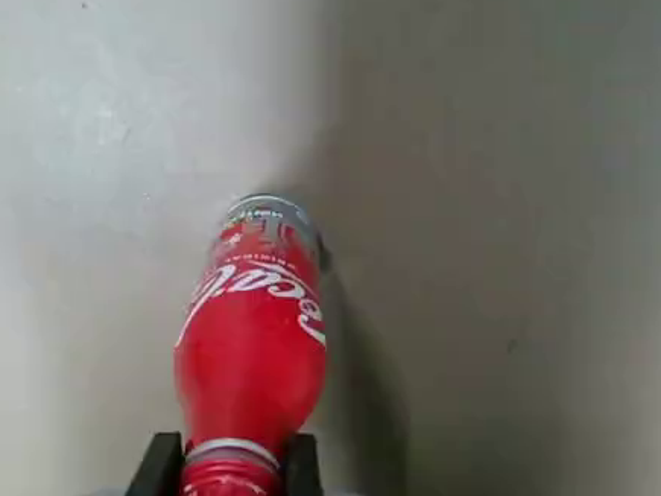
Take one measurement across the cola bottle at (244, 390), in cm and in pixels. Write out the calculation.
Real span ≈ 4.3 cm
Edges: (177, 390), (319, 392)
Span in pixels = √((319 − 177)² + (392 − 390)²) = 142 px
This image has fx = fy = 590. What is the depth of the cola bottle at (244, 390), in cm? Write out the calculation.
Distance = focal length × real span ÷ span in pixels = 590 × 4.3 ÷ 142 = 17.9 cm
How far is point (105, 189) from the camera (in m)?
0.294
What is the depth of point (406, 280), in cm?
29.8
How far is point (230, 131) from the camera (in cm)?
27.6
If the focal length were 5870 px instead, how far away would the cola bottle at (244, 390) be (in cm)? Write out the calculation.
Distance = focal length × real span ÷ span in pixels = 5870 × 4.3 ÷ 142 = 177.8 cm
